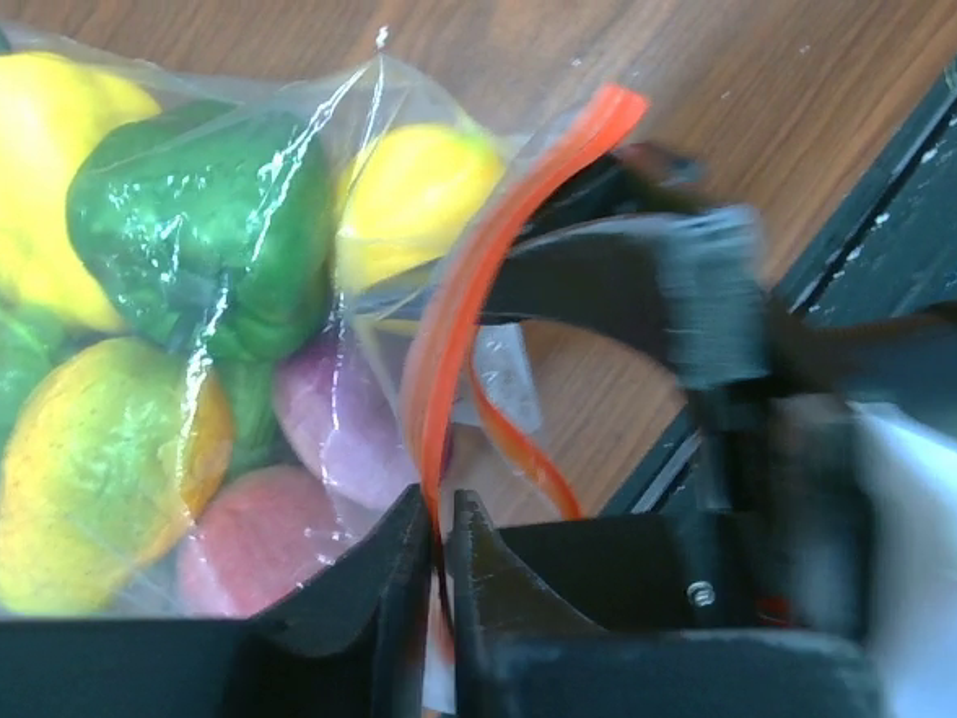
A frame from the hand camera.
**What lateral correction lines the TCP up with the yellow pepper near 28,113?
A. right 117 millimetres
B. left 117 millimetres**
B

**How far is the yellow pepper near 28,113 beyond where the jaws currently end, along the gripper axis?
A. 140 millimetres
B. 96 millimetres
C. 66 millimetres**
B

